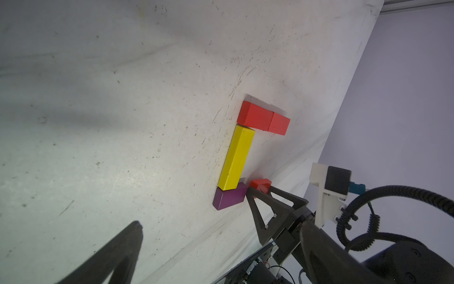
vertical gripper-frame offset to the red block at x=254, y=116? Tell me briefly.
Around 0.7 inches up, I think.

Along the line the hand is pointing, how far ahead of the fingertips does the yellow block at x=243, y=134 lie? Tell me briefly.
Close to 5.3 inches.

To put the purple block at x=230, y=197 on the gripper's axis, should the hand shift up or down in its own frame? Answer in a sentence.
Go down.

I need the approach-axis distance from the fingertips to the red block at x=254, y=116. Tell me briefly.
Looks like 5.7 inches.

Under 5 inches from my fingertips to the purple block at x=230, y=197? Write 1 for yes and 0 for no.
0

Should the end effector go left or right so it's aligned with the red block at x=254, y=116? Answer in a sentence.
That's right.

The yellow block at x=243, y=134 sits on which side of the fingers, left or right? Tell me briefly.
Right, judging by the image.

